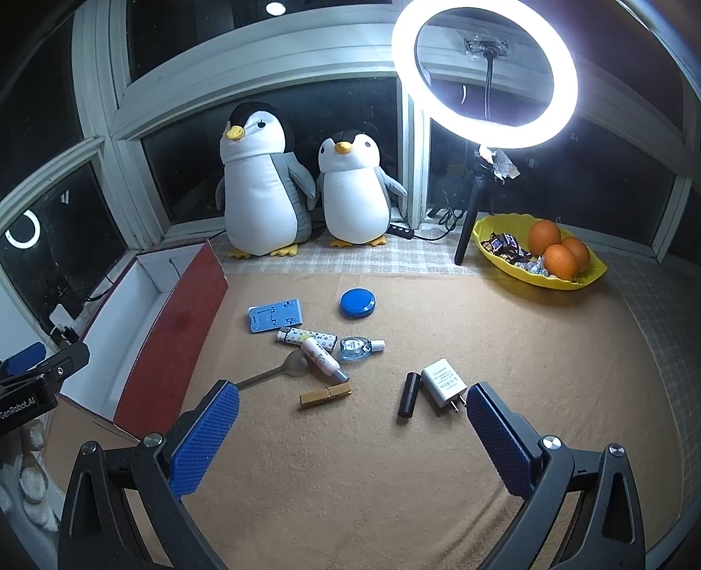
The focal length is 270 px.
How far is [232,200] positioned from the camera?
43.9cm

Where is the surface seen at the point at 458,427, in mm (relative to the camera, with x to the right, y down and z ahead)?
(119, 135, 262)

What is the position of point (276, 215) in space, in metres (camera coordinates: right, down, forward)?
(-0.134, -0.159, 0.452)

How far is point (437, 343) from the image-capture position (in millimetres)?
344

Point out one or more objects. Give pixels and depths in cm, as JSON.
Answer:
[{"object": "lighter", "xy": [307, 336], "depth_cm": 35.4}, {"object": "blue phone stand", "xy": [275, 316], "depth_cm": 38.0}, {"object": "blue round lid", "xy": [358, 303], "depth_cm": 38.5}, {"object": "wooden clothespin", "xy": [325, 395], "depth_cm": 29.3}, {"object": "yellow bowl", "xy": [583, 281], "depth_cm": 36.8}, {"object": "black stick", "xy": [408, 393], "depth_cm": 28.5}]

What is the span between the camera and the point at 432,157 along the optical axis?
17.47 inches

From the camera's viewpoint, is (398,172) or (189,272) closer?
(189,272)

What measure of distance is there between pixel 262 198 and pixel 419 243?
30.3cm

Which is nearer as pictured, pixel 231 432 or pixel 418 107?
pixel 231 432

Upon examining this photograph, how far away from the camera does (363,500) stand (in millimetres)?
218

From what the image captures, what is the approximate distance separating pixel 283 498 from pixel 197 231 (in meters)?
0.657

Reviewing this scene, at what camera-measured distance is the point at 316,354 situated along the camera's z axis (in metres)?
0.319

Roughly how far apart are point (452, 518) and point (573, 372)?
25.9cm

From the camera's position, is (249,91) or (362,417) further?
(249,91)

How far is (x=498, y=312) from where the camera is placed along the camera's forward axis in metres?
0.369

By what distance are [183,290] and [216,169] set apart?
372 millimetres

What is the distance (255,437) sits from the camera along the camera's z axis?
270 millimetres

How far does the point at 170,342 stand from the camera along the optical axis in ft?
0.936
